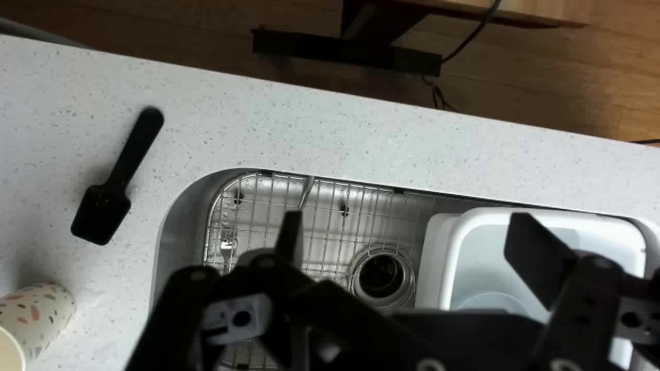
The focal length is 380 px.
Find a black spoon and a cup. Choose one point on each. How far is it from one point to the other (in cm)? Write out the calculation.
Black spoon: at (104, 207), depth ≈ 38.2 cm
Cup: at (37, 308), depth ≈ 35.7 cm
Offset across the image ≈ 10.5 cm
Depth offset = 38.2 - 35.7 = 2.5 cm
Distance = √(offset across the image² + depth offset²) = √(10.5² + 2.5²) = 10.8 cm
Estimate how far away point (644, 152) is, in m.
0.515
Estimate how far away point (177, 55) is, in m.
1.237
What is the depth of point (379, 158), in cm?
45.6
